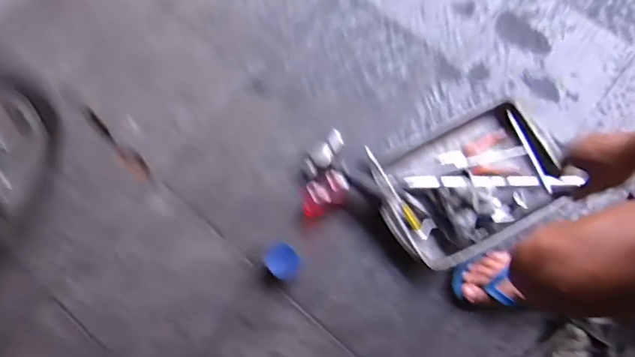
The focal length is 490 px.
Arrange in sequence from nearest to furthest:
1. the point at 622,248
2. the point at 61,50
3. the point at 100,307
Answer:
the point at 622,248, the point at 100,307, the point at 61,50

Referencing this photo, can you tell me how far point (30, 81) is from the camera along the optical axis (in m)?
0.748

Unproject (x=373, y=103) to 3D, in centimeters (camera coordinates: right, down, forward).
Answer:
(11.7, -15.7, 102.6)

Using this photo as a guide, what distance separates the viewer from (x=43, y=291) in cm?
91.1

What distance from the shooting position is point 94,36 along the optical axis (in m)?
1.025

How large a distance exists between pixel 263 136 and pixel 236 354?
1.409 feet

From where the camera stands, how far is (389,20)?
1.071m

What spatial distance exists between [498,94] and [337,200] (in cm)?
40.0

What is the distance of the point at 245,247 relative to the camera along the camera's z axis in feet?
3.106

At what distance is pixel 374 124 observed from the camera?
1.008 meters

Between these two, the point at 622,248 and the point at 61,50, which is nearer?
the point at 622,248

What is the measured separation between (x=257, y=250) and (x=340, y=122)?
310mm

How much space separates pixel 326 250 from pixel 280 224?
104mm

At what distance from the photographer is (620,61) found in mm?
1047

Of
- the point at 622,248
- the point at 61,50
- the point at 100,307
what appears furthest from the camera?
the point at 61,50

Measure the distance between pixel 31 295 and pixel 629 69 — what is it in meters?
1.286

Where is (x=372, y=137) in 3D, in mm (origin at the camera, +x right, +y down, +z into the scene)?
(112, -83, 995)

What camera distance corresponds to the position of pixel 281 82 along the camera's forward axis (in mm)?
1044

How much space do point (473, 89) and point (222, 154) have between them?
0.538m

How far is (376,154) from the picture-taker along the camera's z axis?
977 mm

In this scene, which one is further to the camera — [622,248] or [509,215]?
[509,215]

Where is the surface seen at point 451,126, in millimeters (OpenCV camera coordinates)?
(273, -106, 995)

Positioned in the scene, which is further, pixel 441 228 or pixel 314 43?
pixel 314 43
